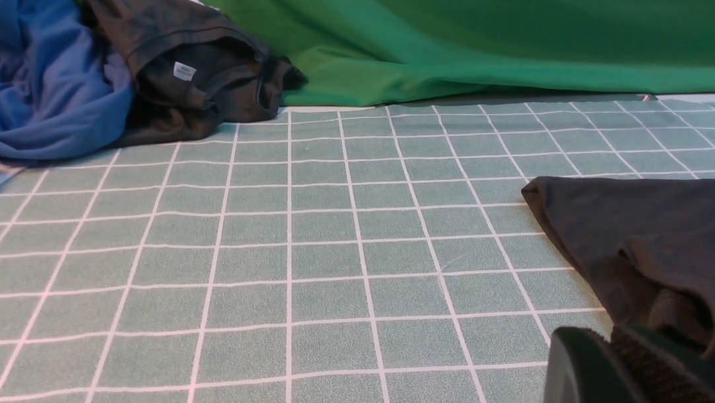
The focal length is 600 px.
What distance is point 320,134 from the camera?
0.554m

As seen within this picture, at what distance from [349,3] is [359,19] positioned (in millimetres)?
18

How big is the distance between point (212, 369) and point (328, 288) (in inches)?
3.37

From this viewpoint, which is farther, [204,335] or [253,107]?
[253,107]

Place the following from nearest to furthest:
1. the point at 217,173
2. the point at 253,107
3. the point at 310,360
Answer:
the point at 310,360 < the point at 217,173 < the point at 253,107

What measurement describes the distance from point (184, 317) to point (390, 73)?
1.173 feet

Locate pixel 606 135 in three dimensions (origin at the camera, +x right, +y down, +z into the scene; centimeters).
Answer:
(23.1, -6.1, 55.1)

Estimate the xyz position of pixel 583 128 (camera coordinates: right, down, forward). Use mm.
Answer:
(214, -69, 564)

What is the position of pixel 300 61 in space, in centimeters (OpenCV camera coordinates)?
(-6.1, -15.1, 65.0)

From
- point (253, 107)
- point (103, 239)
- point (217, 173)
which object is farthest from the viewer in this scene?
point (253, 107)

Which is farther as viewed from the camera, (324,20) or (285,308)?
(324,20)

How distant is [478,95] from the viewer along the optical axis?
631mm

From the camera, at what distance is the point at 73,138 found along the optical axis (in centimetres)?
50.2

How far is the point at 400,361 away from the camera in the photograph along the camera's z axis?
312 mm

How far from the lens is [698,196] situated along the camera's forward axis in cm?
43.7

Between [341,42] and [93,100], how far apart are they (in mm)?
253

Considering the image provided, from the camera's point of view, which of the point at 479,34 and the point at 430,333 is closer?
the point at 430,333

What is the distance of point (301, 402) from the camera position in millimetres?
291

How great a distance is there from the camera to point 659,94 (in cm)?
63.4

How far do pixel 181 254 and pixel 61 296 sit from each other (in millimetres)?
73

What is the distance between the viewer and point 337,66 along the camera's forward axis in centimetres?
63.3

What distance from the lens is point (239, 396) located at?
295 millimetres

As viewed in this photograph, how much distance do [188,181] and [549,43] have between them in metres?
0.398
